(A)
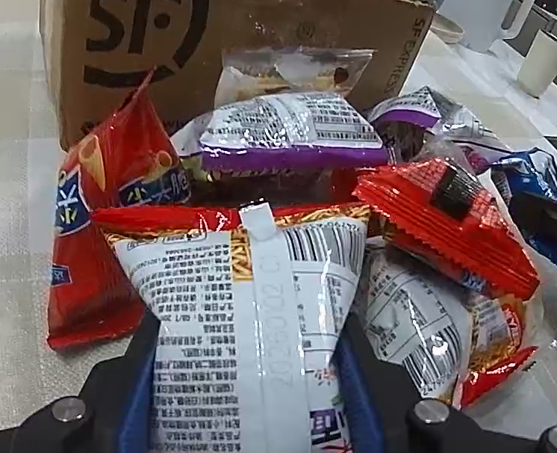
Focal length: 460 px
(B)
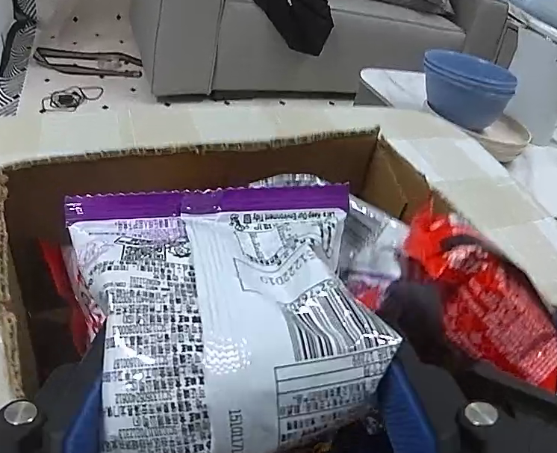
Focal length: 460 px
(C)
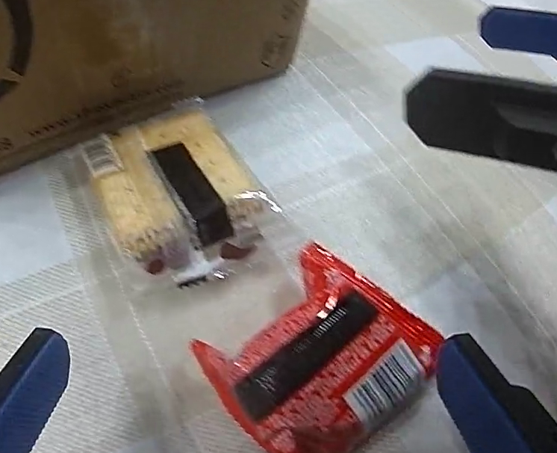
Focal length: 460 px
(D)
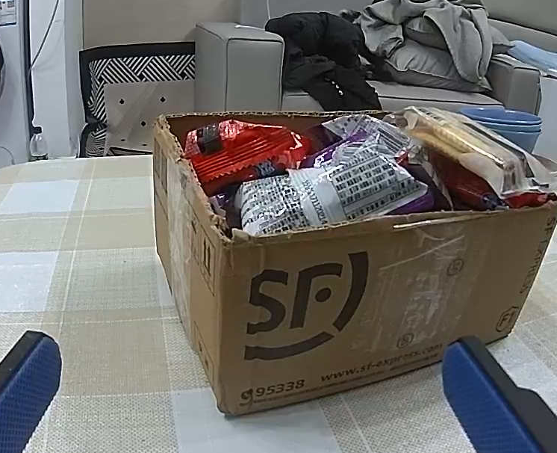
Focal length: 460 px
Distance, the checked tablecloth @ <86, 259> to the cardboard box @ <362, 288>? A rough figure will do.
That's roughly 0.28 metres.
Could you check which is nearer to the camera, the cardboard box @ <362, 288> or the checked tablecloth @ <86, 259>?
The cardboard box is the nearer one.
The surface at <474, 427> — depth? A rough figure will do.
0.09 metres from the camera.
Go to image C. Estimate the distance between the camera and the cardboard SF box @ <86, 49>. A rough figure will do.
I'd estimate 0.18 metres.
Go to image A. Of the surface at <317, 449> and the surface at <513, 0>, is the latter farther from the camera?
Yes.
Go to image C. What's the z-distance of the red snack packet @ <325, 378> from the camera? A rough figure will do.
I'd estimate 0.14 metres.
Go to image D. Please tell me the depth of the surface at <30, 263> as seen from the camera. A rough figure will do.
About 0.38 metres from the camera.
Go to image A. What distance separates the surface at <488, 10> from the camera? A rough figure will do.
Roughly 1.11 metres from the viewpoint.
